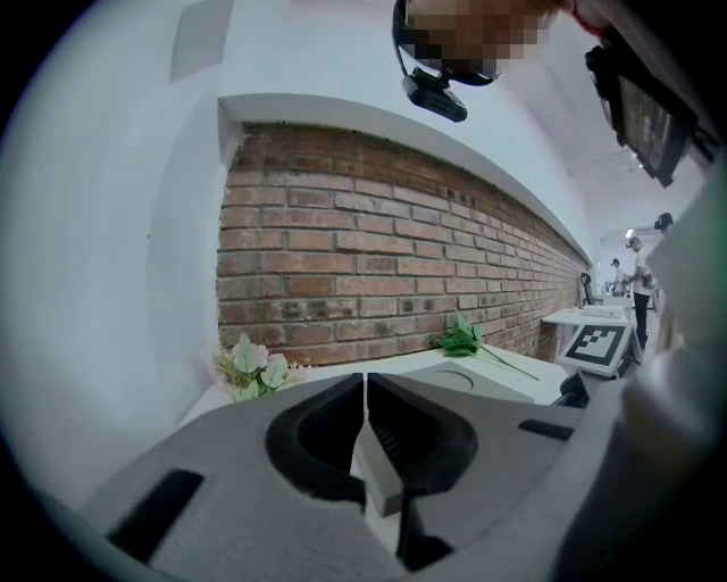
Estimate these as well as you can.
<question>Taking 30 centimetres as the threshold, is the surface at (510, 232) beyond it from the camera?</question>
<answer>yes</answer>
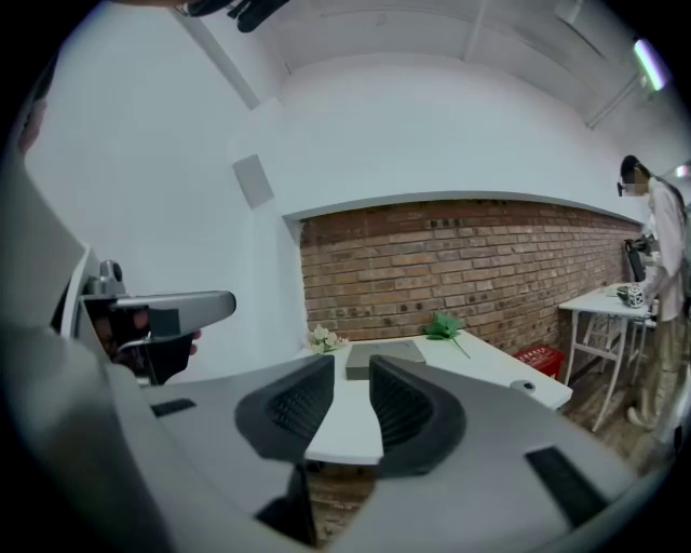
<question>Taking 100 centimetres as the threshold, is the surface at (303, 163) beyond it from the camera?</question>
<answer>no</answer>
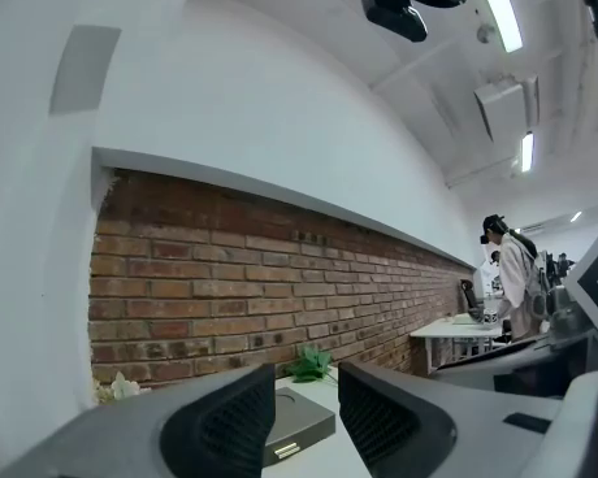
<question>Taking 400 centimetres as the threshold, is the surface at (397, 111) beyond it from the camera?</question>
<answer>no</answer>
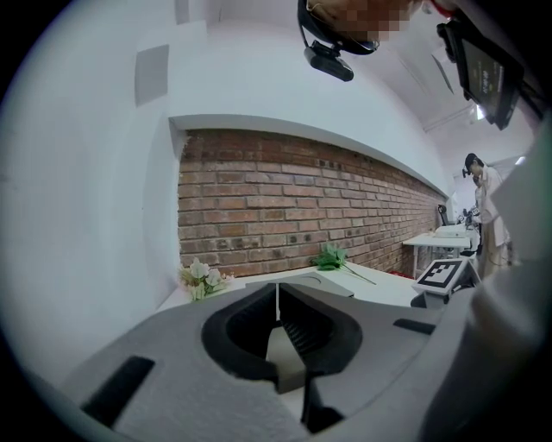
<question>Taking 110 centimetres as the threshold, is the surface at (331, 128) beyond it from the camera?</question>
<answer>no</answer>
